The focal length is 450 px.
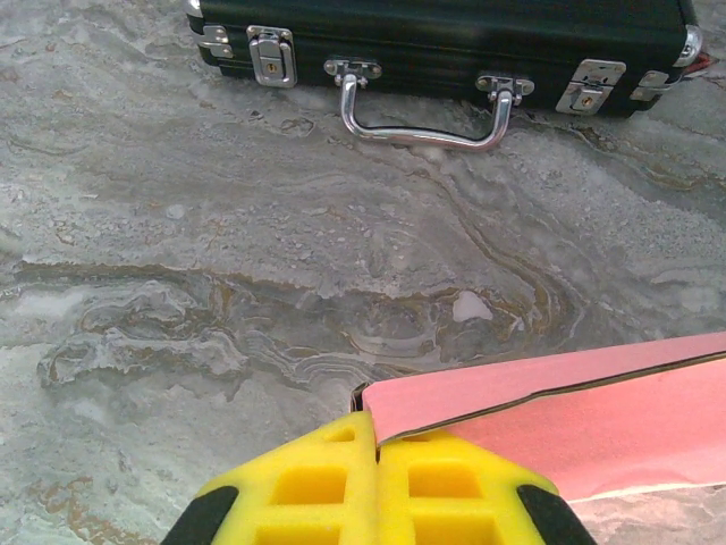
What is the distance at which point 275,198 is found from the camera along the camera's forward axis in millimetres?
269

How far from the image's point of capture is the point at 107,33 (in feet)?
1.047

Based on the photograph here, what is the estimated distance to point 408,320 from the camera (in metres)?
0.241

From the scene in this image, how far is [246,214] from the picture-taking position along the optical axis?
0.264 metres

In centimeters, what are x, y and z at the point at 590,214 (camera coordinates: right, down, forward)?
(13.6, -3.6, 27.2)

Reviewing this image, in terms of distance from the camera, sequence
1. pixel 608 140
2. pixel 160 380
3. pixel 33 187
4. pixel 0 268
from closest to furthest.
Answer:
pixel 160 380
pixel 0 268
pixel 33 187
pixel 608 140

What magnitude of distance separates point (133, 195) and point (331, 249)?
0.125 metres

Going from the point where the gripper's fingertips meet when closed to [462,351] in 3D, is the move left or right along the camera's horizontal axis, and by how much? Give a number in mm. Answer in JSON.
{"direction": "right", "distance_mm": 48}

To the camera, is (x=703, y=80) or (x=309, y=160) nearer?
(x=309, y=160)

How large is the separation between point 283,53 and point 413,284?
0.521ft

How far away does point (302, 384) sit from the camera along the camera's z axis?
0.742ft

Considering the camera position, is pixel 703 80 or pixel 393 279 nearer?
pixel 393 279

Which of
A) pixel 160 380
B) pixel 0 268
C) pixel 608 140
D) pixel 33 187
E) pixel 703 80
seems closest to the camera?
pixel 160 380

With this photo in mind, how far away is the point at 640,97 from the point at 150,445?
0.340m

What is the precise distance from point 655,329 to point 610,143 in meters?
0.128

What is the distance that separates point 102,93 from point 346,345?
23.9 centimetres

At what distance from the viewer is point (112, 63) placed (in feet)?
1.010

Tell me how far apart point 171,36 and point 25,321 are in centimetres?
21.9

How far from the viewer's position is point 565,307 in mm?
247

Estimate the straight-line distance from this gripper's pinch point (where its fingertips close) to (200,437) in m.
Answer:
0.153

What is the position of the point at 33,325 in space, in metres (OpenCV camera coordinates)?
(-0.177, 0.028, 0.233)

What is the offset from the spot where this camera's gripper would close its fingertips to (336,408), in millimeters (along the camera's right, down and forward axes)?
(-17, 32, 129)

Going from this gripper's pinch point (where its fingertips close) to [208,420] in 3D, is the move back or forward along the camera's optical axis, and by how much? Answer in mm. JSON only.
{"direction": "forward", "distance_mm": 125}

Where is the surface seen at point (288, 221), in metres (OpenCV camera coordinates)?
(-0.047, -0.030, 0.263)

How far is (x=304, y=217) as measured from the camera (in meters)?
0.264

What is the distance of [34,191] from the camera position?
0.265 m

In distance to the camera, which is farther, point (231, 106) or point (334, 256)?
point (231, 106)
